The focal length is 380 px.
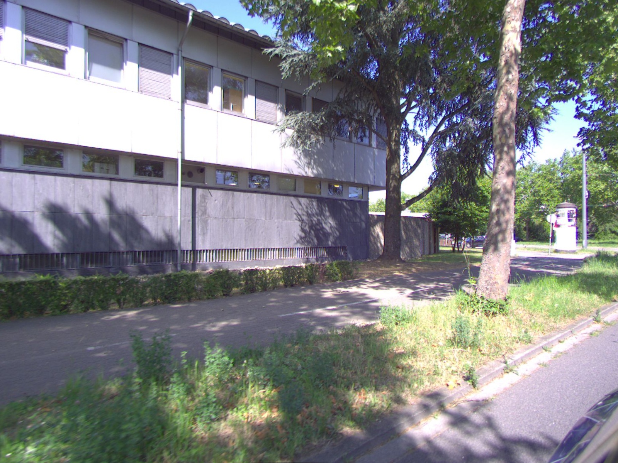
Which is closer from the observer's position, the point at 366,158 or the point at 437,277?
the point at 437,277

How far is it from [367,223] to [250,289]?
11.7 m

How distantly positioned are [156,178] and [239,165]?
10.1 feet

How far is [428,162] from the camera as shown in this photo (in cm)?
1466

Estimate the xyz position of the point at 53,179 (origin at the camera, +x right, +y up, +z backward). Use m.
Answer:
(-7.38, 1.44, -10.68)

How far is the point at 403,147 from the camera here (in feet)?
45.3

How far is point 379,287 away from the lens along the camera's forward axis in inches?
401

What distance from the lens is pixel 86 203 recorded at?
37.0 feet

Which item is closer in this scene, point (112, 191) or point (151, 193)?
point (112, 191)

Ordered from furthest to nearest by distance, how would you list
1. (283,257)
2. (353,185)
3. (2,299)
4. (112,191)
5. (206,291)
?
(353,185), (283,257), (112,191), (206,291), (2,299)

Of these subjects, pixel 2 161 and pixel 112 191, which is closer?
pixel 2 161

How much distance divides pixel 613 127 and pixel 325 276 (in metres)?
10.6

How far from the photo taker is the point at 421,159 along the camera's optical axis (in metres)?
16.5

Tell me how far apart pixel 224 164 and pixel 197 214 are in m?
2.01

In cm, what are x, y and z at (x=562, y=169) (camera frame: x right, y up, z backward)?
(4531, 1064, -7134)

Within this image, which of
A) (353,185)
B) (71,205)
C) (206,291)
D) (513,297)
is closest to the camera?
(513,297)

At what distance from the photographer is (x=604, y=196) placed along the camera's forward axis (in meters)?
66.0

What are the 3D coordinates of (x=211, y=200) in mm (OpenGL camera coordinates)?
(-3615, 1121, -14030)

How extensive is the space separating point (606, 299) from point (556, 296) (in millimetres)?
977

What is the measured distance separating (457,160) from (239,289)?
12.0 meters

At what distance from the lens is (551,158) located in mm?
75659

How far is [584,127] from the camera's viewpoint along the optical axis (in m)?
15.4

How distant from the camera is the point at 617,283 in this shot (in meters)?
10.0
